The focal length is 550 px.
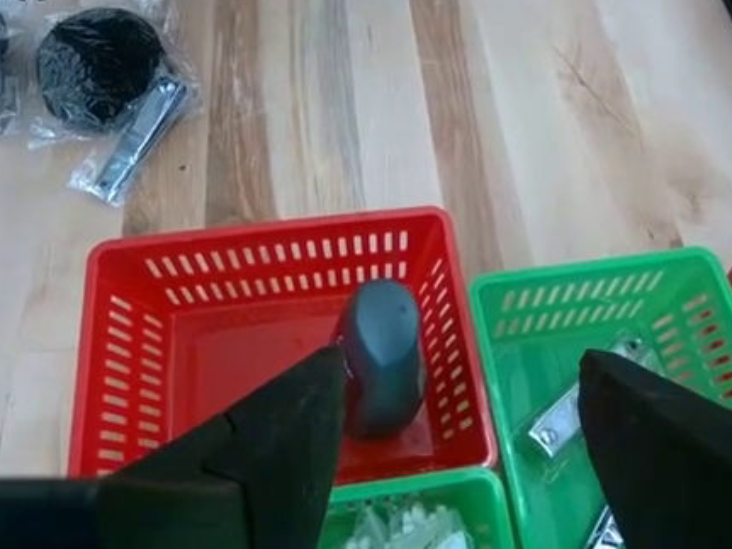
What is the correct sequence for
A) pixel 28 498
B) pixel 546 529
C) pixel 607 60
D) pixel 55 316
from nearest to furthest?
pixel 28 498, pixel 546 529, pixel 55 316, pixel 607 60

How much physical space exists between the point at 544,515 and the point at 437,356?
0.279 feet

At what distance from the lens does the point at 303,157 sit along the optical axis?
321mm

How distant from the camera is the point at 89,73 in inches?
13.03

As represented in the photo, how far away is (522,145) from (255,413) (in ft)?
0.937

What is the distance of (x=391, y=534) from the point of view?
203 millimetres

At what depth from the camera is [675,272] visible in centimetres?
23.6

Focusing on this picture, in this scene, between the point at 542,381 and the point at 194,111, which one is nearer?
the point at 542,381

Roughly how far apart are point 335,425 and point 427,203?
225 mm

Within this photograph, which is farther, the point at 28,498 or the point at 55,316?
the point at 55,316

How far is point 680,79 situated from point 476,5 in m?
0.144

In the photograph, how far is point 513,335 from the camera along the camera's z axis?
268 millimetres

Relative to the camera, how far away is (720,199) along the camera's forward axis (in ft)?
0.994

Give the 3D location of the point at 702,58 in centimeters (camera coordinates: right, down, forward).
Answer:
(22.5, -14.5, 34.7)

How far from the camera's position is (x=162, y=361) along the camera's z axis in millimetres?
268

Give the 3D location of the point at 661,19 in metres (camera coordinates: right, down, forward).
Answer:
(0.205, -0.177, 0.362)

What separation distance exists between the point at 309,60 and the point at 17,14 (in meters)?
0.191

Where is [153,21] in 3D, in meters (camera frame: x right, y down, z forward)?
(-0.137, -0.164, 0.366)

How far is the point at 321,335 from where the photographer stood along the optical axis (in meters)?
0.276

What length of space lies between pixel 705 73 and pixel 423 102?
0.622ft

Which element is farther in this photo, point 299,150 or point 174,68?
point 174,68

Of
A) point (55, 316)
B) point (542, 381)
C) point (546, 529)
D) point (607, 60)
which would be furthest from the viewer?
point (607, 60)

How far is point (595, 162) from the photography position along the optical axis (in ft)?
1.035
